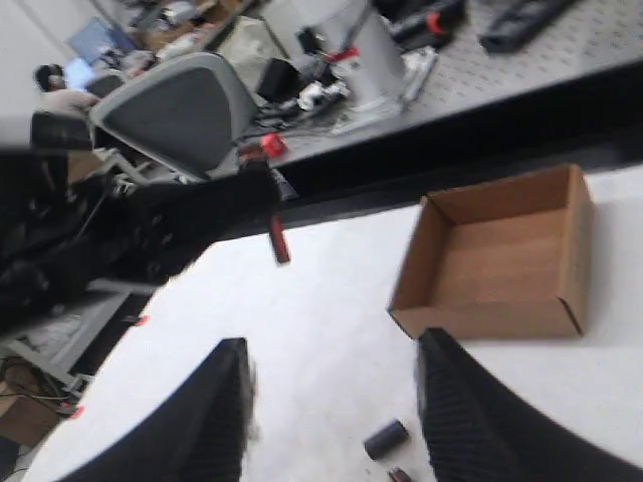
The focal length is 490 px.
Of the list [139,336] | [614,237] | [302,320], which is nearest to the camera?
[614,237]

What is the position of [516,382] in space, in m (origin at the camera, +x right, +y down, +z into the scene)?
(0.129, 0.108, 0.332)

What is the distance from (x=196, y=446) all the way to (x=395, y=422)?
0.31 metres

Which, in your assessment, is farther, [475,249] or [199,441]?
[475,249]

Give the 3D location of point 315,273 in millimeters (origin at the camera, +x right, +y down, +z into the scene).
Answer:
(-9, 57, 520)

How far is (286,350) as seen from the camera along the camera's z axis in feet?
1.56

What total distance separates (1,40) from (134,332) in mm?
2919

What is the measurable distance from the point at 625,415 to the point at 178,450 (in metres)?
0.30

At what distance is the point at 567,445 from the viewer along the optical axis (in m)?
0.07

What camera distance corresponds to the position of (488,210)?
1.394 ft

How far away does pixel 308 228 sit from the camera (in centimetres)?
57.6

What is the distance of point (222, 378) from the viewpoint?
0.10 metres

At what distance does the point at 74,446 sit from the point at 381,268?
430 millimetres

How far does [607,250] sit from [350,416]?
227mm

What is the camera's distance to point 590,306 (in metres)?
0.33

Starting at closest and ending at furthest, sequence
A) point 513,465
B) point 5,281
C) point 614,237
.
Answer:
point 513,465
point 5,281
point 614,237

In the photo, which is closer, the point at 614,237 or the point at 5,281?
the point at 5,281

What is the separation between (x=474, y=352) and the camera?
36.3 cm

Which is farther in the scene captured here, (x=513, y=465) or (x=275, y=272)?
(x=275, y=272)

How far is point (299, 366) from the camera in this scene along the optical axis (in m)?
0.45

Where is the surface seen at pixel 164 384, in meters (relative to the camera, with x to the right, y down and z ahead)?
(-0.179, 0.184, 0.557)

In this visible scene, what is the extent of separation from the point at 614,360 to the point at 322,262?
28.6 cm

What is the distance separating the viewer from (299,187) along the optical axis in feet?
2.36
